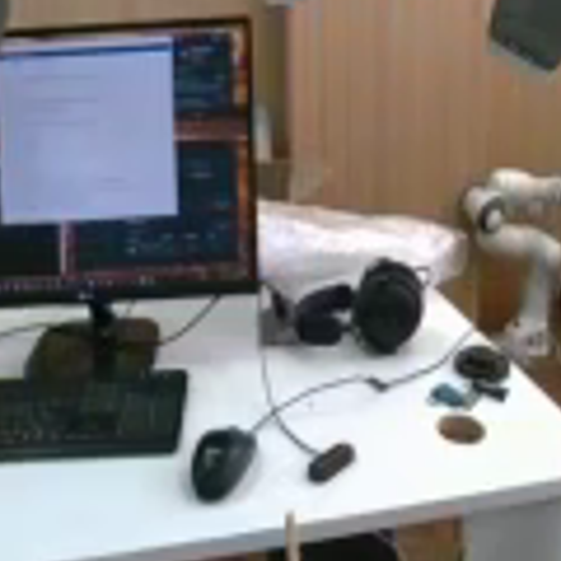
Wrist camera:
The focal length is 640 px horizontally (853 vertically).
Question: What's the depth of the monitor near column 86, row 161 in this frame in metres? Answer in JSON.
Answer: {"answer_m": 0.964}

Question: Is the distance from the camera to pixel column 128, row 184 greater than the distance to pixel column 395, row 208? Answer in JSON.
Answer: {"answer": false}

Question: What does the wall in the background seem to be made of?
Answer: It seems to be made of wood or wood-look panelling.

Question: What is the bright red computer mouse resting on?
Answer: The mouse is black, not red; it rests on the white desk.

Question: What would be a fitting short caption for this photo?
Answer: Computer workstation beside a robot arm

Question: Pixel column 455, row 446 is how far from the camera in metres? Answer in JSON.
Answer: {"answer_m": 0.824}

